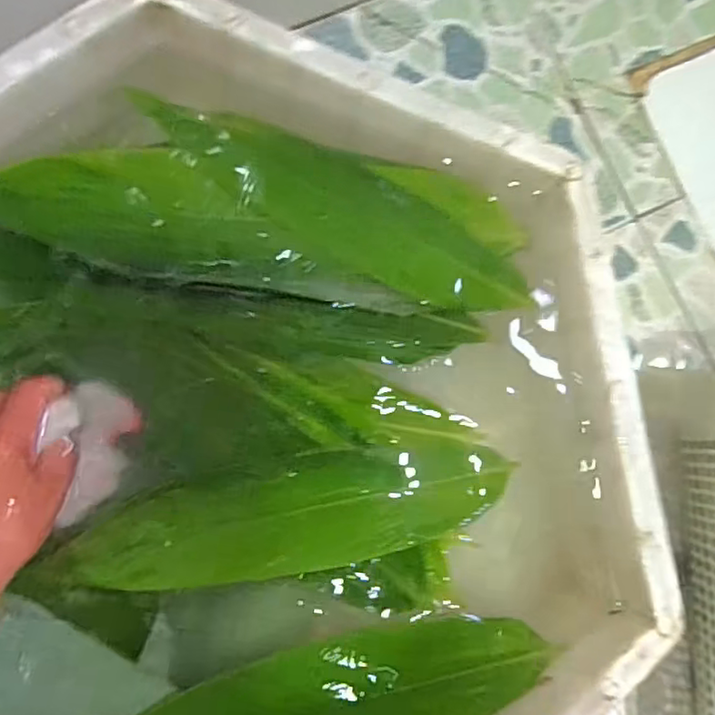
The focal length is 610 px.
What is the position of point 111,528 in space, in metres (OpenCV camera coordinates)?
(-0.162, 0.113, 0.403)

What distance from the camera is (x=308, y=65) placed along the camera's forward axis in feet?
1.362

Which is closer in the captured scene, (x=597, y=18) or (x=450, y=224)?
(x=450, y=224)

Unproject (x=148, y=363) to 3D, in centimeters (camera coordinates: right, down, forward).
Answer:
(-14.4, 0.4, 42.4)

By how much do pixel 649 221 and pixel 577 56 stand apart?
0.551 feet

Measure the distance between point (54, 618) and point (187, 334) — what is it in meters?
0.202

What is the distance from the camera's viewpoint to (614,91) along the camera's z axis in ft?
1.869

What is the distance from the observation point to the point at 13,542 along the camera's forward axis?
0.348 m

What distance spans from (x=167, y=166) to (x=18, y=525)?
25.1 cm

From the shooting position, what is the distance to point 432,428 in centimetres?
42.5

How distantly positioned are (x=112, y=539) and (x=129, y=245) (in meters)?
0.200

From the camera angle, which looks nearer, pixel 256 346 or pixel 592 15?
pixel 256 346

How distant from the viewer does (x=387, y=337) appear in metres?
0.437

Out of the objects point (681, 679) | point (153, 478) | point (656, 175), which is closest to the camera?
point (153, 478)

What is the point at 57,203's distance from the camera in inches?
16.70

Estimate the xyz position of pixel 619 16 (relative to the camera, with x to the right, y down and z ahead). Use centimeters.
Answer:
(24.9, -32.4, 58.3)

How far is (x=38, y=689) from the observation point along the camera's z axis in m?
0.389

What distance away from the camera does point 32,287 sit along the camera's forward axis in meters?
0.420

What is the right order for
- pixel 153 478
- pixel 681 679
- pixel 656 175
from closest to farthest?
pixel 153 478
pixel 681 679
pixel 656 175

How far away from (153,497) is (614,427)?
311 mm

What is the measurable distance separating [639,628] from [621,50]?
50.3 centimetres

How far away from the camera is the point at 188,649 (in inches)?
16.33

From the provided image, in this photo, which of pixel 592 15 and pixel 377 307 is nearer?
pixel 377 307
